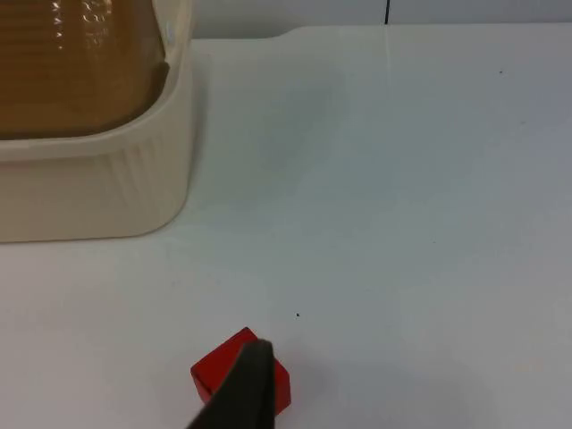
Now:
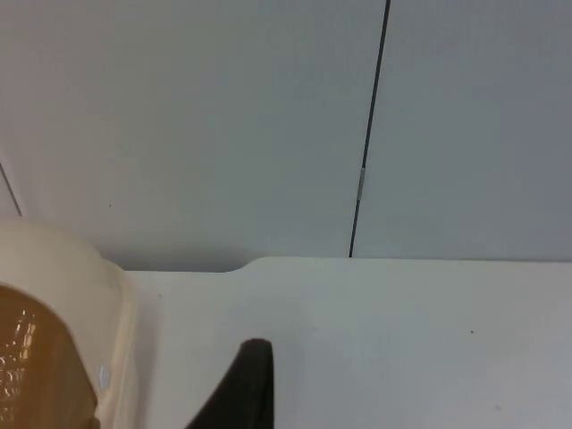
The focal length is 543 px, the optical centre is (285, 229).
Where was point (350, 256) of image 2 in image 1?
[386, 23]
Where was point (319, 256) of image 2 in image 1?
[356, 24]
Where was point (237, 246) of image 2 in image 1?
[278, 14]
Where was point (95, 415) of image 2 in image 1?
[165, 60]
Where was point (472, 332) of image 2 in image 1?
[501, 74]
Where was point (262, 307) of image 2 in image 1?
[302, 62]
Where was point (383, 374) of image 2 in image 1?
[416, 104]
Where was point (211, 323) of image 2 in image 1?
[256, 73]
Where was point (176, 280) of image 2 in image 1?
[222, 45]
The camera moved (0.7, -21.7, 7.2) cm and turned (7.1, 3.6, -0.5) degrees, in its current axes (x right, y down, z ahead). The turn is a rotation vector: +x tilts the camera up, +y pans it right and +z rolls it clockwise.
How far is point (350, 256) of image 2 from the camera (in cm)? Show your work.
Match in image 1: (386, 23)
Lens distortion: small
Corrected for the turn = (386, 23) rotated by (-7.1, -3.6, 0.5) degrees = (349, 99)
Shift in y = 99 − 256 = -157 px
Pixels from centre = 99 − 229 = -130 px
Depth = (focal length × move down − pixels from centre × move ahead) ÷ shift = (543 × (-21.7) − (-130) × 7.2) ÷ (-157) = (-11783.1 − (-936)) ÷ (-157) = -10847.1 ÷ (-157) = 69.1 cm
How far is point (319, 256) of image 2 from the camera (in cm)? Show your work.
Match in image 1: (356, 24)
Lens distortion: small
Corrected for the turn = (356, 24) rotated by (-7.1, -3.6, 0.5) degrees = (321, 99)
Shift in y = 99 − 256 = -157 px
Pixels from centre = 99 − 229 = -130 px
Depth = (focal length × move down − pixels from centre × move ahead) ÷ shift = (543 × (-21.7) − (-130) × 7.2) ÷ (-157) = (-11783.1 − (-936)) ÷ (-157) = -10847.1 ÷ (-157) = 69.1 cm
